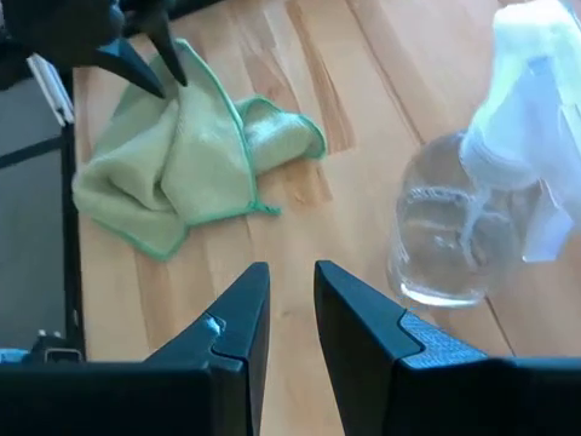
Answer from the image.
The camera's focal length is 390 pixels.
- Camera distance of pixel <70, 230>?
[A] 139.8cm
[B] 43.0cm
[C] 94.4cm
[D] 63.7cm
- [B] 43.0cm
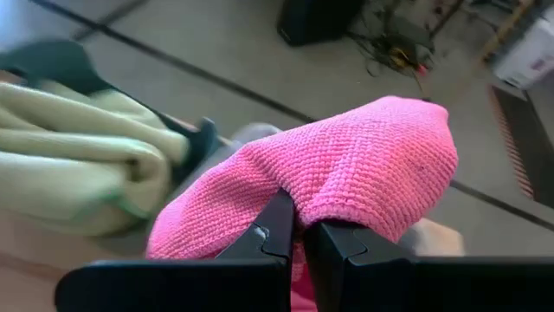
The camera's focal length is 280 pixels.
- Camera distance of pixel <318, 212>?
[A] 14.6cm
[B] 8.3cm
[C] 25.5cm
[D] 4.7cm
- [B] 8.3cm
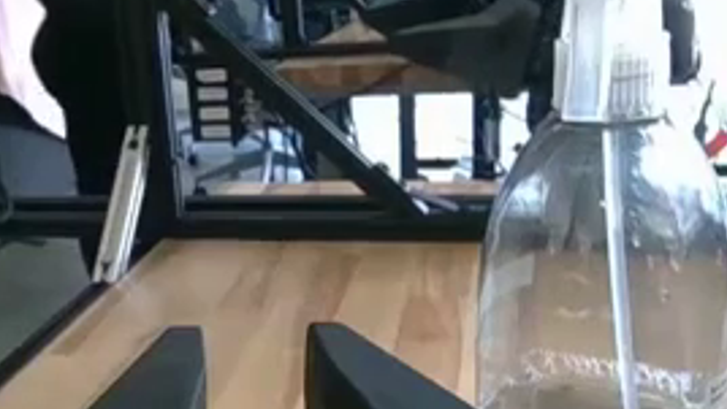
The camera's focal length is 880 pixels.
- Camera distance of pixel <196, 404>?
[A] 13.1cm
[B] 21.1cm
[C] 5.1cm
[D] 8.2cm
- [D] 8.2cm
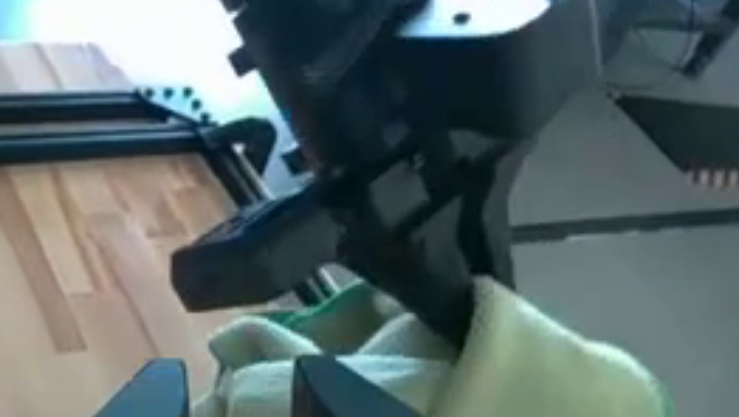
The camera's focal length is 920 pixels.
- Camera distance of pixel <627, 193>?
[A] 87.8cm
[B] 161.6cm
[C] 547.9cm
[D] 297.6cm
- [D] 297.6cm
